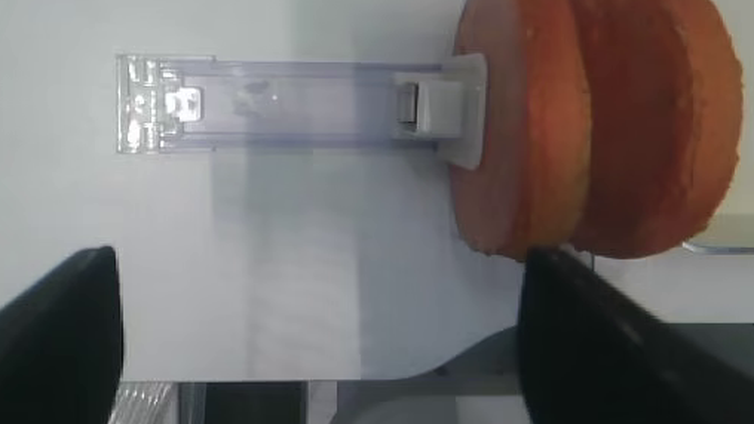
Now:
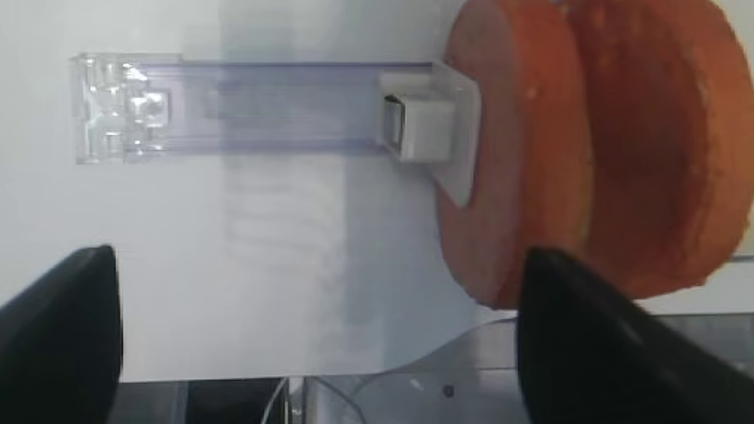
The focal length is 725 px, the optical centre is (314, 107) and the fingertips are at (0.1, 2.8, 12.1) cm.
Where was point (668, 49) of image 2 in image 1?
[649, 4]
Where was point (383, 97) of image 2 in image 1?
[397, 92]
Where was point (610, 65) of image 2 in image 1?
[601, 36]
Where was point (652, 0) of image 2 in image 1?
out of view
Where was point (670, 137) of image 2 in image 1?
[657, 82]
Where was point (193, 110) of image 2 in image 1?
[223, 107]
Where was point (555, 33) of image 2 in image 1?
out of view
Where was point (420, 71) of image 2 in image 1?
[431, 70]
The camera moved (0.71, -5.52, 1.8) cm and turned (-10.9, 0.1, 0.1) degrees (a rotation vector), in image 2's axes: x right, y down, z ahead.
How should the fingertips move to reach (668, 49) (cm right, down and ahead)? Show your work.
Match in image 1: (649, 4)
Lens distortion: small
Corrected for the turn = (649, 4) rotated by (10.9, -0.1, -0.1) degrees = (663, -143)
Shift in y = -143 − 49 = -192 px
Pixels from centre = -143 − 107 = -250 px
Depth = (focal length × move down − pixels from centre × move ahead) ÷ shift = (725 × (-5.52) − (-250) × 1.8) ÷ (-192) = (-4002 − (-450)) ÷ (-192) = -3552 ÷ (-192) = 18.5 cm
Right of the camera = (x − centre x) × depth ÷ focal length = (668 − 314) × 18.5 ÷ 725 = 9.0 cm
Down from the camera = (y − centre y) × depth ÷ focal length = (49 − 107) × 18.5 ÷ 725 = -1.5 cm
Offset = (right, down, depth) − fingertips = (9.0, -1.5, 18.5) − (0.1, 2.8, 12.1) = (8.9, -4.3, 6.4) cm
Between the fingers? no
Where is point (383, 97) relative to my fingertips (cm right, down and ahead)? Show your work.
Match in image 1: (397, 92)
Lens distortion: small
Corrected for the turn = (397, 92) rotated by (10.9, -0.1, -0.1) degrees = (397, -48)
Shift in y = -48 − 97 = -145 px
Pixels from centre = -48 − 107 = -155 px
Depth = (focal length × move down − pixels from centre × move ahead) ÷ shift = (725 × (-5.52) − (-155) × 1.8) ÷ (-145) = (-4002 − (-279)) ÷ (-145) = -3723 ÷ (-145) = 25.7 cm
Right of the camera = (x − centre x) × depth ÷ focal length = (383 − 314) × 25.7 ÷ 725 = 2.4 cm
Down from the camera = (y − centre y) × depth ÷ focal length = (97 − 107) × 25.7 ÷ 725 = -0.4 cm
Offset = (right, down, depth) − fingertips = (2.4, -0.4, 25.7) − (0.1, 2.8, 12.1) = (2.3, -3.2, 13.6) cm
Between the fingers? no
